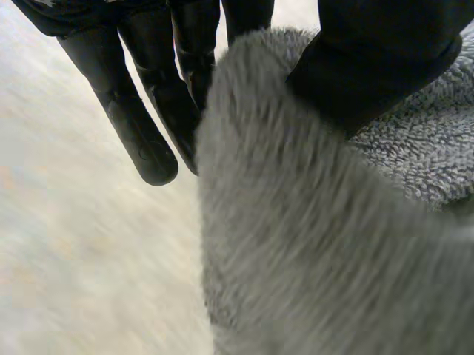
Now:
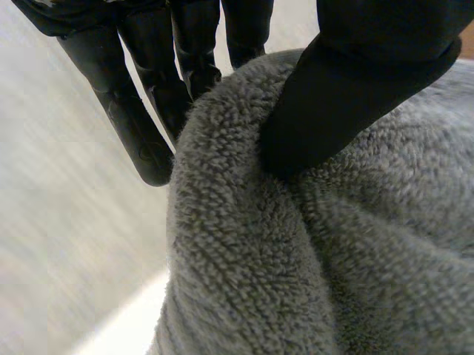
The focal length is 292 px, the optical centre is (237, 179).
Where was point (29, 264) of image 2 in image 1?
[140, 344]
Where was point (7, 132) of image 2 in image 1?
[142, 214]
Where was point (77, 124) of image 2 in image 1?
[198, 208]
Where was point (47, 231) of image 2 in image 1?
[159, 312]
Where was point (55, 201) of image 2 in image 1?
[171, 282]
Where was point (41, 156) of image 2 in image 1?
[164, 237]
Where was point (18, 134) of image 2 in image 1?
[150, 216]
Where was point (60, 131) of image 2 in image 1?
[183, 214]
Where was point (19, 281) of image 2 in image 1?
out of view
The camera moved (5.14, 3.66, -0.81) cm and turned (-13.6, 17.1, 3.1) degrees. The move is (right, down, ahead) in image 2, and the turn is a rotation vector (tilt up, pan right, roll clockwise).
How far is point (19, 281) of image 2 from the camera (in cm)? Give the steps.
Match in image 1: out of view, so can't triangulate
Depth ≈ 48.7 cm
